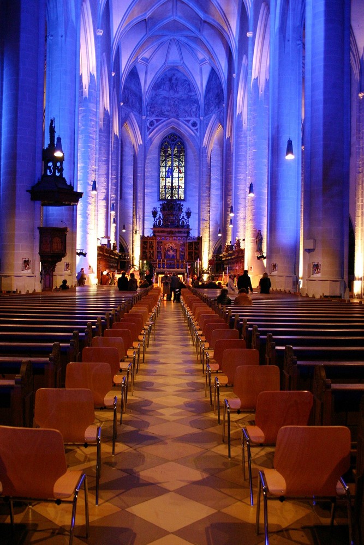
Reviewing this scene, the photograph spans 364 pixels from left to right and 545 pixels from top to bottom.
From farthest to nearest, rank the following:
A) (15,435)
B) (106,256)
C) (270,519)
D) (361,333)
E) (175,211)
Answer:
(175,211), (106,256), (361,333), (270,519), (15,435)

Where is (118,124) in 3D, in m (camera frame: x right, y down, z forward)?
(-4.93, -11.54, 38.75)

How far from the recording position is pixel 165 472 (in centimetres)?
396

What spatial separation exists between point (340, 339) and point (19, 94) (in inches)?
529

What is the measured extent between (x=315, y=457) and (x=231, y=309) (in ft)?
22.4

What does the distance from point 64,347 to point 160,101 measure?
45283mm

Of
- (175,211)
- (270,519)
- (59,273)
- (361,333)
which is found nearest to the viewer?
(270,519)

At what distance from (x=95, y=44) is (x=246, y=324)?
25.7 metres

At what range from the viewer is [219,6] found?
33.2 m

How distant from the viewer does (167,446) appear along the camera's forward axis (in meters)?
4.58

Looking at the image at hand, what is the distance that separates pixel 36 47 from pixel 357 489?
53.7 ft

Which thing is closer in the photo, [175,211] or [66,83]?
[66,83]

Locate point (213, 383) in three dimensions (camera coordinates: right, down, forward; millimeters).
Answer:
(449, 1610, 7180)

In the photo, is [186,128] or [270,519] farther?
[186,128]

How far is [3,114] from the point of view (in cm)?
1552

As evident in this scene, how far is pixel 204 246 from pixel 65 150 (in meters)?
27.0

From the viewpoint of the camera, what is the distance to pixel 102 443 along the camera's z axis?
15.2 feet

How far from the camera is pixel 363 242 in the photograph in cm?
2341

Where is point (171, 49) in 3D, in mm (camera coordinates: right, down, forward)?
(-971, -19840, 44281)

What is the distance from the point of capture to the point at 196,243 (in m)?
44.3

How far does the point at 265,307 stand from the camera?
10539 millimetres

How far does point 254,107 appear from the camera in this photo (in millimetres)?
26875
